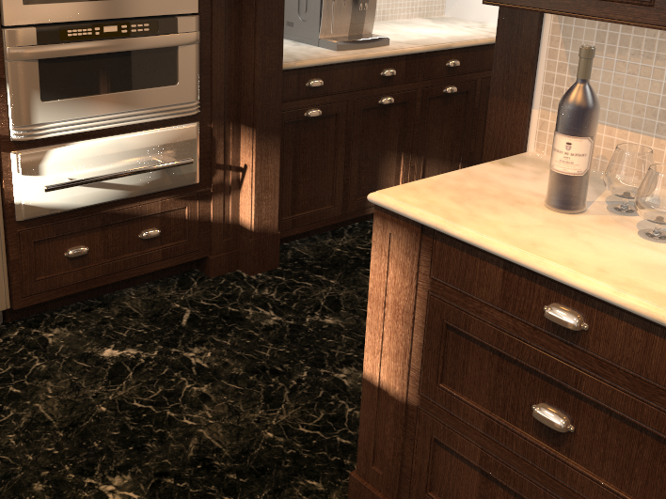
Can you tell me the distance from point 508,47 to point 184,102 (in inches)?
54.3

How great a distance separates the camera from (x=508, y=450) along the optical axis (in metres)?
1.89

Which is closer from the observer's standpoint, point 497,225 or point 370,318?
point 497,225

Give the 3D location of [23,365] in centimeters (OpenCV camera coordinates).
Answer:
(-107, 40, 288)

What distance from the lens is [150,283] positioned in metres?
3.50

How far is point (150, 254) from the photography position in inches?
132

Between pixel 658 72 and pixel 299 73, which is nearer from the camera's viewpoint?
pixel 658 72

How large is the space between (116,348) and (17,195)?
2.14 ft

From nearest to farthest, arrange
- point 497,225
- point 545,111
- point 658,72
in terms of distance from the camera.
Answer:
point 497,225
point 658,72
point 545,111

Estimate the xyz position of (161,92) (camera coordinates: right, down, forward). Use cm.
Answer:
(-65, -60, 309)

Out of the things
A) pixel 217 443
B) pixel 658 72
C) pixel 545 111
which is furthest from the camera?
pixel 217 443

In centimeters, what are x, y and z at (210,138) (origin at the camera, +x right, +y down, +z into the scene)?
(-50, -45, 335)

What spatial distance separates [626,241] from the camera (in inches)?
70.4

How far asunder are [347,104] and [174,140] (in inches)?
36.3

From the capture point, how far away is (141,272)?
3353 millimetres

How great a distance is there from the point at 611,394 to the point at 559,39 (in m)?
1.01

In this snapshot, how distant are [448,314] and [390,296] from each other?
180 mm

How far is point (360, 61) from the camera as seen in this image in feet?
12.3

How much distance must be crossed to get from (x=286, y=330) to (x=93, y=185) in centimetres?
91

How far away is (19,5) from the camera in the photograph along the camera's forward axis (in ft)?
8.66

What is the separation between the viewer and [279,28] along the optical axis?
3.27 m

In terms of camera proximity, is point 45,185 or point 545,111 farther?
point 45,185

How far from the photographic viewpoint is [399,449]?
216 centimetres
